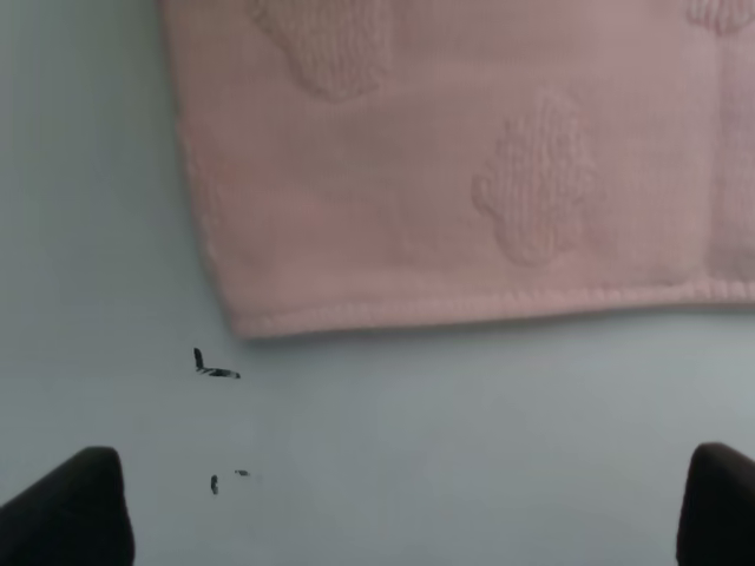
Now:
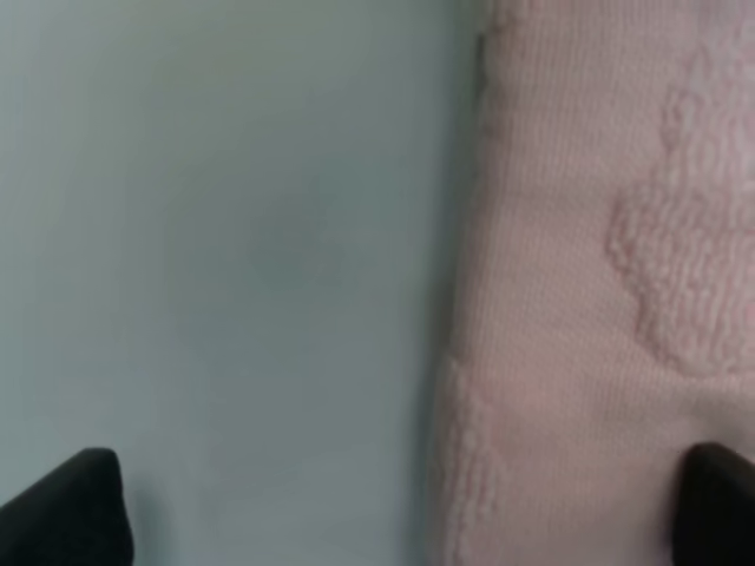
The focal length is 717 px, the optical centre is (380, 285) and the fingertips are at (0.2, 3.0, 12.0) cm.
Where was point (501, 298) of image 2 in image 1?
[189, 63]
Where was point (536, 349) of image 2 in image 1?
[224, 97]
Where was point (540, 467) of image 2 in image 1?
[245, 183]
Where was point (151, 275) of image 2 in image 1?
out of view
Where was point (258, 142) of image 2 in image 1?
out of view
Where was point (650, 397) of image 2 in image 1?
[313, 122]
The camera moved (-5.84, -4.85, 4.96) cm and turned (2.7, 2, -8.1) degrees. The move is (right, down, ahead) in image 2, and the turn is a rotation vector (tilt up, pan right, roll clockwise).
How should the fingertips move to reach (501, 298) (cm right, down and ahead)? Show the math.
In image 1: (189, 63)
Lens distortion: small
Corrected for the turn = (189, 63) rotated by (-2.7, -2, 8.1) degrees = (196, 71)
Shift in x = 196 - 501 = -305 px
Pixels from centre = 196 - 380 = -184 px
Depth = (focal length · move right - pixels from centre · move ahead) / shift = (717 · (-5.84) - (-184) · 4.96) / (-305) = (-4187.28 - (-912.64)) / (-305) = -3274.64 / (-305) = 10.7 cm
Right of the camera = (x - centre x) · depth / focal length = (501 - 380) · 10.7 / 717 = 1.8 cm
Down from the camera = (y - centre y) · depth / focal length = (298 - 285) · 10.7 / 717 = 0.2 cm
From the fingertips = (right, down, depth) - fingertips = (1.8, 0.2, 10.7) - (0.2, 3.0, 12.0) = (1.6, -2.8, -1.3) cm
Between the fingers? no
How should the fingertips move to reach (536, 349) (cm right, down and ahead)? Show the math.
In image 1: (224, 97)
Lens distortion: small
Corrected for the turn = (224, 97) rotated by (-2.7, -2, 8.1) degrees = (225, 110)
Shift in x = 225 - 536 = -311 px
Pixels from centre = 225 - 380 = -155 px
Depth = (focal length · move right - pixels from centre · move ahead) / shift = (717 · (-5.84) - (-155) · 4.96) / (-311) = (-4187.28 - (-768.8)) / (-311) = -3418.48 / (-311) = 11.0 cm
Right of the camera = (x - centre x) · depth / focal length = (536 - 380) · 11.0 / 717 = 2.4 cm
Down from the camera = (y - centre y) · depth / focal length = (349 - 285) · 11.0 / 717 = 1.0 cm
From the fingertips = (right, down, depth) - fingertips = (2.4, 1.0, 11.0) - (0.2, 3.0, 12.0) = (2.2, -2.0, -1.0) cm
Between the fingers? no
